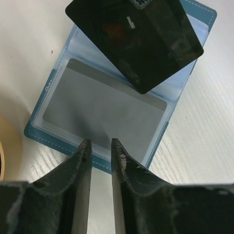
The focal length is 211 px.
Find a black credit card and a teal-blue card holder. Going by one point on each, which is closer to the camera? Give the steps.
Black credit card: pixel (135, 41), depth ~ 12.8 cm
Teal-blue card holder: pixel (44, 135), depth ~ 16.6 cm
Depths: 12.8 < 16.6
Answer: black credit card
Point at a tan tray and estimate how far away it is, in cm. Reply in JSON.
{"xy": [7, 134], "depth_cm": 14.2}
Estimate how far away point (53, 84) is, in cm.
16.6
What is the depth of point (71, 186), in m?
0.07
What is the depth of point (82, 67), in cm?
16.5
